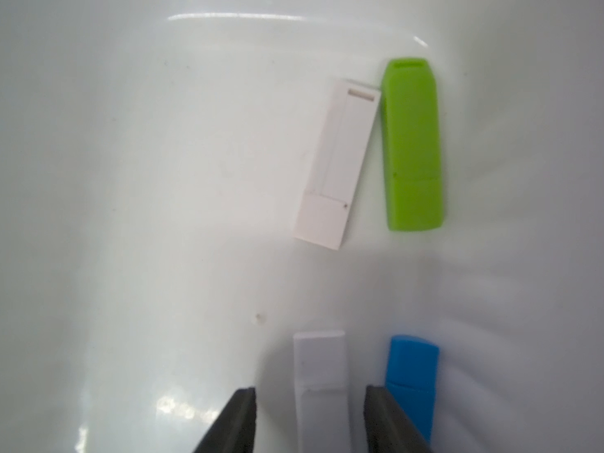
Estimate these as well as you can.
**Question:** The gripper should point straight at the white flash drive near [319, 366]. How far must it move in each in-plane direction?
**Answer:** Right: 0.7 centimetres, up: 0.5 centimetres

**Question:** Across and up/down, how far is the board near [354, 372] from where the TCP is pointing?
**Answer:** Not found

